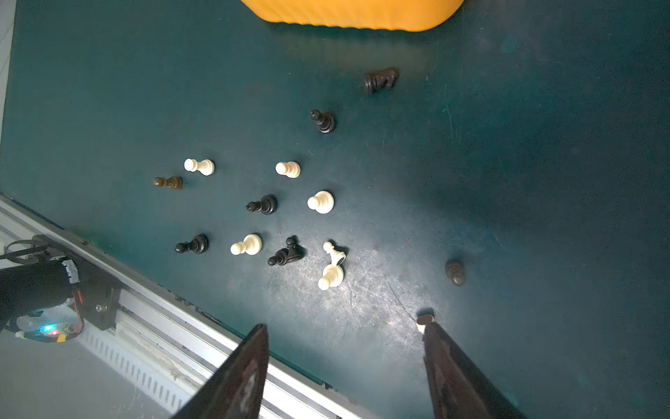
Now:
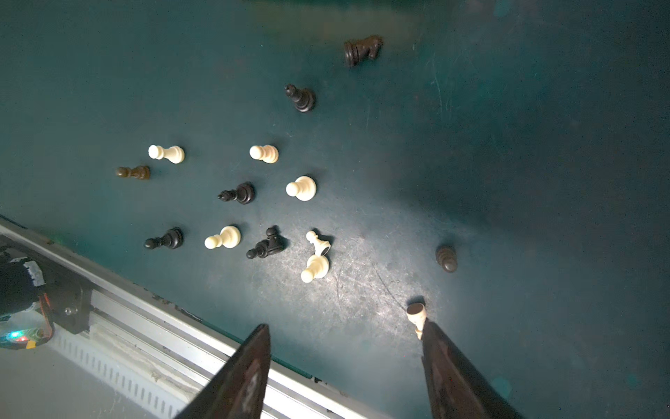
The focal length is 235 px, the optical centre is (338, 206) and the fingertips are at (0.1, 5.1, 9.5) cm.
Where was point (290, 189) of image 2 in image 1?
[311, 203]
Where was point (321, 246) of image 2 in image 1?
[337, 256]
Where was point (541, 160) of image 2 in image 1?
[545, 184]
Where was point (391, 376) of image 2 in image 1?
[400, 386]
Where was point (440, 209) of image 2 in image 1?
[449, 226]
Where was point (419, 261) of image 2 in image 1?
[429, 274]
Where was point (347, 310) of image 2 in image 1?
[359, 318]
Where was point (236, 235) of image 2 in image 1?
[258, 243]
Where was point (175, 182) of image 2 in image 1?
[204, 192]
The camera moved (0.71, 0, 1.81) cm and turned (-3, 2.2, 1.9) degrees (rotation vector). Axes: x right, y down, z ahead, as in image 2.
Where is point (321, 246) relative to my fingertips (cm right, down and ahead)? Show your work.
In image 1: (337, 256)
Lens distortion: small
Without the rotation = (337, 256) rotated by (3, -2.2, -1.9) degrees = (329, 243)
Disparity in x = 329 - 321 = 8 px, too small to triangulate
Estimated depth ≈ 21.4 cm
Right of the camera ≈ -1.5 cm
Down from the camera ≈ 3.4 cm
Offset = (right, down, depth) - fingertips = (-1.5, 3.4, 21.4) - (0.1, 5.1, 9.5) = (-1.6, -1.7, 11.9) cm
Between the fingers? no
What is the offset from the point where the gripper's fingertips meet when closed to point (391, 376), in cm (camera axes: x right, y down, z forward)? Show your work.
In image 1: (400, 386)
Lens distortion: small, but non-square pixels can throw off triangulation
Estimated depth ≈ 21.9 cm
Right of the camera ≈ 5.0 cm
Down from the camera ≈ 14.8 cm
Offset = (right, down, depth) - fingertips = (5.0, 14.8, 21.9) - (0.1, 5.1, 9.5) = (4.9, 9.7, 12.4) cm
Between the fingers? no
